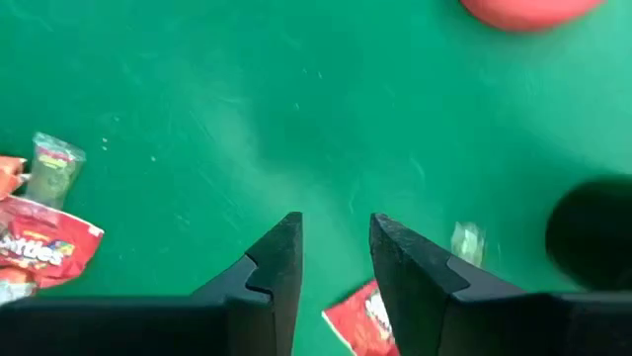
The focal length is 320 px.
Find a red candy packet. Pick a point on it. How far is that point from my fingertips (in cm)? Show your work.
Where the fingertips would meet: at (345, 231), depth ≈ 10.9 cm
Red candy packet: at (49, 241), depth ≈ 27.4 cm
Forward = object depth − fingertip depth = 27.4 − 10.9 = 16.5 cm
Right of the fingertips ≈ -23.8 cm
Down from the fingertips ≈ 3.8 cm
Straight-line distance = √(forward² + right² + down²) = √(16.5² + (-23.8)² + 3.8²) = 29.2 cm
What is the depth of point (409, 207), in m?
0.287
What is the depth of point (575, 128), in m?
0.279
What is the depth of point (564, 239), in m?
0.272
